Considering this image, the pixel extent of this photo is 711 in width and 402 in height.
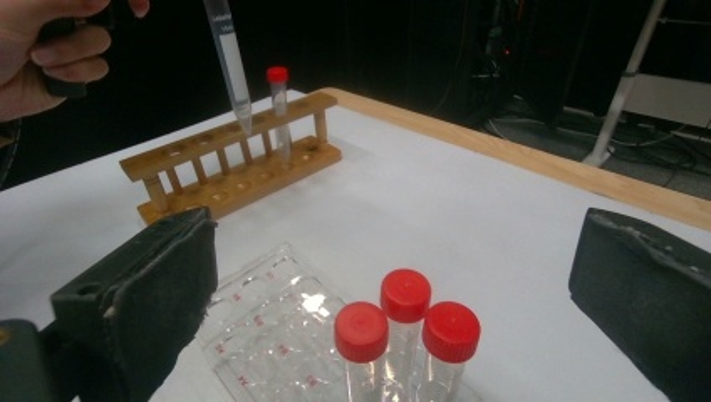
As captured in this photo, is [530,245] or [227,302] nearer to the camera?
[227,302]

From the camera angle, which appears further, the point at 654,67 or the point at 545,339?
the point at 654,67

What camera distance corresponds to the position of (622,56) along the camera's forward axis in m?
1.764

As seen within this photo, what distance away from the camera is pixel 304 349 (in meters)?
0.193

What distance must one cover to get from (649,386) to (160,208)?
0.424 meters

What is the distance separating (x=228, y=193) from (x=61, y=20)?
208 millimetres

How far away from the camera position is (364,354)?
5.26 inches

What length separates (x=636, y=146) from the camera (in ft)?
5.498

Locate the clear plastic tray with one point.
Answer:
[269, 330]

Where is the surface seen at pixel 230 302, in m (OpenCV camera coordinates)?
(-0.075, 0.061, 0.219)

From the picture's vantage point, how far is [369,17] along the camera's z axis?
1565 mm

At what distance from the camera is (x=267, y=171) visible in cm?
44.5

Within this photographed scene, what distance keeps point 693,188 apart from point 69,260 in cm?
192.2

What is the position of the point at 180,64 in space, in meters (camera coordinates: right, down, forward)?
(-0.543, -0.424, 1.127)

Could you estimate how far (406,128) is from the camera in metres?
0.602

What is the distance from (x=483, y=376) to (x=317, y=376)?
12.9cm

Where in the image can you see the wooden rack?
(230, 164)

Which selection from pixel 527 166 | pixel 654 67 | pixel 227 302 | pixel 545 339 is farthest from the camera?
pixel 654 67

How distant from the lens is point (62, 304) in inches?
2.12
